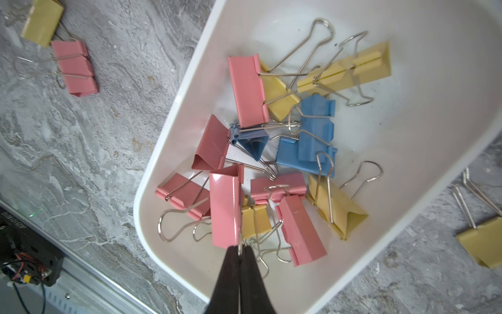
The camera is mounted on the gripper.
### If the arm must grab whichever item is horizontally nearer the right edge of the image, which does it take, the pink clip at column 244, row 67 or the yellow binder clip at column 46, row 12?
the pink clip

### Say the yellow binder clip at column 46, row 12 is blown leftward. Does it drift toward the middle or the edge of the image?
the edge

